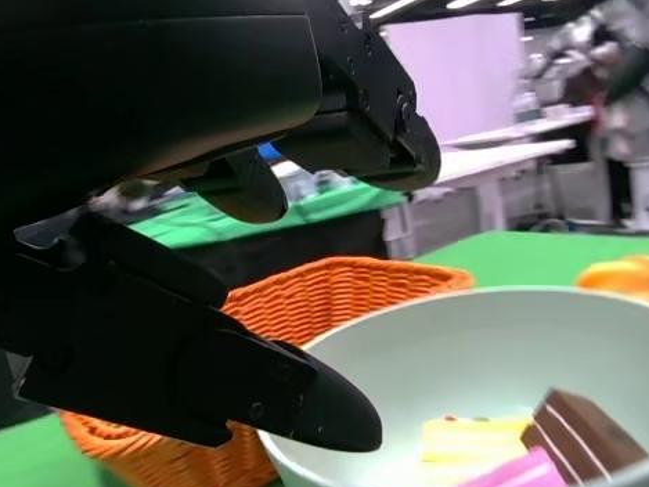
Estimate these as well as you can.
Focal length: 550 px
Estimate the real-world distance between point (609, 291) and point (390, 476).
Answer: The distance is about 181 mm.
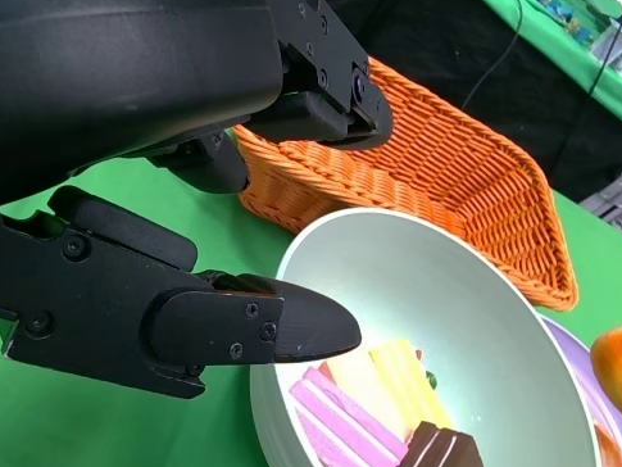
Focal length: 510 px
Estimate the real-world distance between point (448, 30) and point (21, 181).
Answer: The distance is about 954 mm.
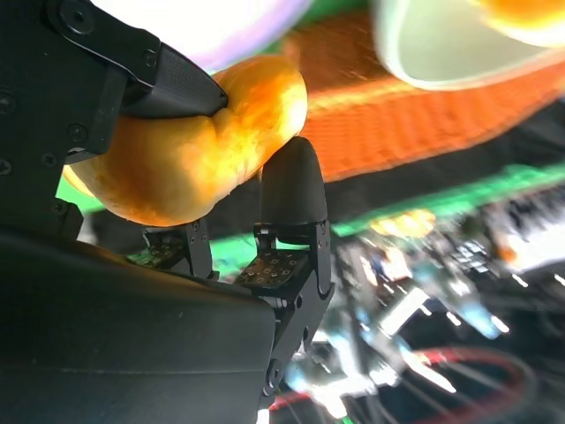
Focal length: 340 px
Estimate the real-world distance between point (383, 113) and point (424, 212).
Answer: The distance is about 644 mm.
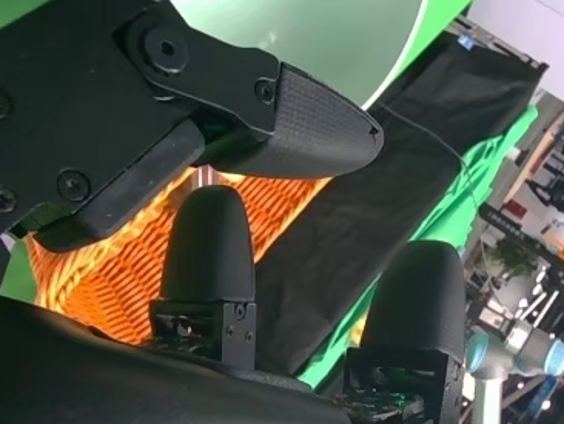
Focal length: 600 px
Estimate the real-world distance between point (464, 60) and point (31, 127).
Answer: The distance is about 1194 mm.
